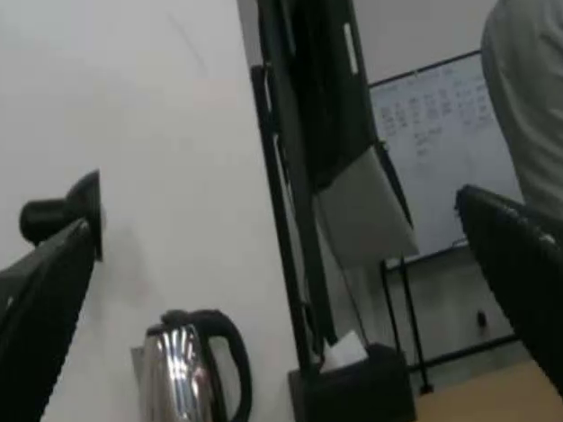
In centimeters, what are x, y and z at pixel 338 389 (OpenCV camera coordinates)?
(9.8, 23.4, 79.4)

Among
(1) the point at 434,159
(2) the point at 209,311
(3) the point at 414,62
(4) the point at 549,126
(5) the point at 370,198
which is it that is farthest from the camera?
(3) the point at 414,62

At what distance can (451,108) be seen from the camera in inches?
112.84

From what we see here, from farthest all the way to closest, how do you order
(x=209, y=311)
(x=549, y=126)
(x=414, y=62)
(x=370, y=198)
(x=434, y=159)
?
(x=414, y=62)
(x=434, y=159)
(x=370, y=198)
(x=549, y=126)
(x=209, y=311)

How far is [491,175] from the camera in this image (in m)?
2.88

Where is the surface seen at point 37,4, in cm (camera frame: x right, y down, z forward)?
(-53.7, -34.1, 88.7)

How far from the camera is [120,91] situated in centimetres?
89.8

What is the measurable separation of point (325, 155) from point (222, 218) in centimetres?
29.5

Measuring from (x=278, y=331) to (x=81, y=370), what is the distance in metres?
0.40

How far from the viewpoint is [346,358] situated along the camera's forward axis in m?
0.86

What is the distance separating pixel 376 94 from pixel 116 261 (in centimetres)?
227.4

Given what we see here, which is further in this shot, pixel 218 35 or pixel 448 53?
pixel 448 53

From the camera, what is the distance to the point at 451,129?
2857 mm

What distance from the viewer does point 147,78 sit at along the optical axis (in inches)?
35.66

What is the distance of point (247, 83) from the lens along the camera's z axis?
927mm

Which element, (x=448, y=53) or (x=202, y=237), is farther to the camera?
(x=448, y=53)

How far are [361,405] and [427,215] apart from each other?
2.34 m

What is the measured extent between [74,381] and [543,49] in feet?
4.40

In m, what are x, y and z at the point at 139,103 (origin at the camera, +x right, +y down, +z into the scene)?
(-0.304, -0.172, 0.901)

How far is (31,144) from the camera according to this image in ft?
2.85

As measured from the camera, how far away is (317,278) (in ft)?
3.46

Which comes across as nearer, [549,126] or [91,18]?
[91,18]

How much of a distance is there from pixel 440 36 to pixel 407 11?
270 mm
